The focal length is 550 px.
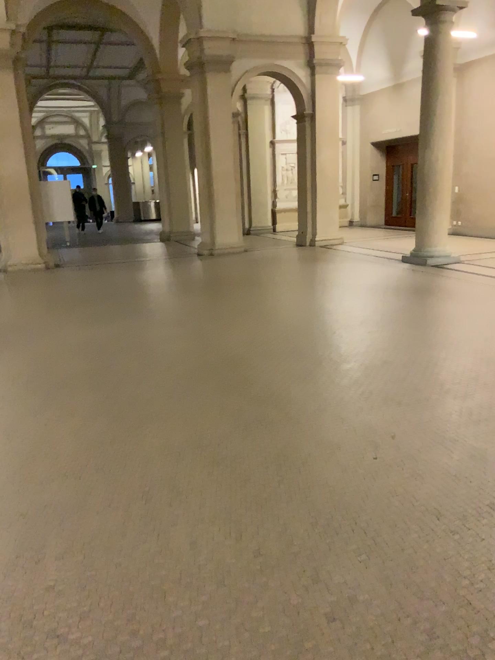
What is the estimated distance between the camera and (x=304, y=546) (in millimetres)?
2328

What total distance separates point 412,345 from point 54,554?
353 cm

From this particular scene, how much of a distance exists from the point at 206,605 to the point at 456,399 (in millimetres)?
2406

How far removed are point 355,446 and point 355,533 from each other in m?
0.81

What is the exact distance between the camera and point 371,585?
209cm

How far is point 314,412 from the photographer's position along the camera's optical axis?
366 centimetres

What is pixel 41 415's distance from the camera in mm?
3840

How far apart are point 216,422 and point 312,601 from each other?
5.47 feet

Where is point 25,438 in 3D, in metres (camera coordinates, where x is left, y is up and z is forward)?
(1.40, -0.74, 3.48)

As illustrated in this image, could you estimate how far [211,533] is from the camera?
244 centimetres

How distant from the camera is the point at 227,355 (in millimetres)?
4918

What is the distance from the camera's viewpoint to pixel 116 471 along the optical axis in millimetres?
3010

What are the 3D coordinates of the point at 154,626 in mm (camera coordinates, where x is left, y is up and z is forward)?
(324, -1074, 1936)

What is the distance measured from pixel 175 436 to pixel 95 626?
153cm

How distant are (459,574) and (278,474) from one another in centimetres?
104

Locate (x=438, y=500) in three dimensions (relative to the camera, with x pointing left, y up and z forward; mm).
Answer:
(-914, -845, 2607)

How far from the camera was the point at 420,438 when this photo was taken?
10.6 ft

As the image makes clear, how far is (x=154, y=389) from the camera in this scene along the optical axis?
4215 millimetres

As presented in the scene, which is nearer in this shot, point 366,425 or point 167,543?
point 167,543
